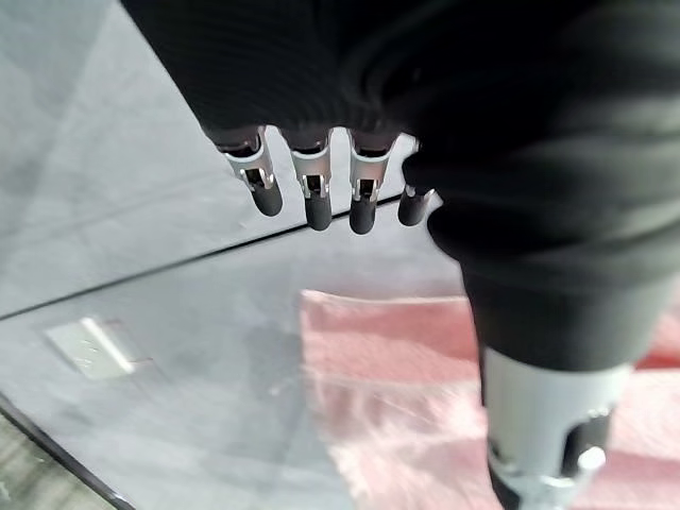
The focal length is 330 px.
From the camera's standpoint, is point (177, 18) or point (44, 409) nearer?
point (177, 18)

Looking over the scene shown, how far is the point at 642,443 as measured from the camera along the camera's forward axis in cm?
25.0

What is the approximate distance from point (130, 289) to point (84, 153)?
0.16 m

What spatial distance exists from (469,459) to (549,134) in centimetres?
33.0

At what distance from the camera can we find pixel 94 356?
50.8cm

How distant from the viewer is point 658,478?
0.26 m

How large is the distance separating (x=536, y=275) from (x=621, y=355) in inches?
1.22

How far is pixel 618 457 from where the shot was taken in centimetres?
26.7

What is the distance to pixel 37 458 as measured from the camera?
679 millimetres

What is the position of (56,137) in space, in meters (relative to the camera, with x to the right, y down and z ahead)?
(-0.282, -0.133, 0.322)

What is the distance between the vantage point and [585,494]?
10.74 inches

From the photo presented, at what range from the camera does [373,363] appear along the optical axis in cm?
32.6

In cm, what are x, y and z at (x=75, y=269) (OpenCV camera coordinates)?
(-33.7, -0.6, 41.4)

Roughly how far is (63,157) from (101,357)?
31.0 cm

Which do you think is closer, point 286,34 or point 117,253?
point 286,34

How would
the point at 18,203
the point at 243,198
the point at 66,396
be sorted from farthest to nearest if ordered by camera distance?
the point at 66,396 → the point at 18,203 → the point at 243,198

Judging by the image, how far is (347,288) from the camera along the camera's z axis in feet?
1.07

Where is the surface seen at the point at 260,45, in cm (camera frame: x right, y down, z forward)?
(-1.7, -4.5, 6.6)

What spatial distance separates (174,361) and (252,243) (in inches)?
9.77

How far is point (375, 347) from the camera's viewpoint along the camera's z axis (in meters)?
0.32

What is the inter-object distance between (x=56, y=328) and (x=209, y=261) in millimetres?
329

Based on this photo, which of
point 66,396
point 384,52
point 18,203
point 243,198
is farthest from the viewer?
point 66,396
